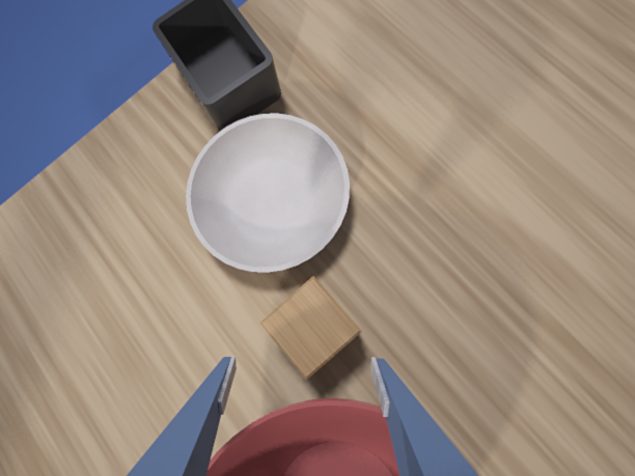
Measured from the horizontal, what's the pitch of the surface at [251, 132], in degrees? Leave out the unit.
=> 49
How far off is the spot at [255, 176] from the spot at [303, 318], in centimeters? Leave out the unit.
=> 11
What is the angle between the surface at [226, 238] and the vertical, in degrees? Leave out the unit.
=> 52
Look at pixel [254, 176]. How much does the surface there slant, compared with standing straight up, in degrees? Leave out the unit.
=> 90
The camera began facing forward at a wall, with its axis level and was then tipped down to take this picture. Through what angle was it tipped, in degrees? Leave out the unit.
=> 76
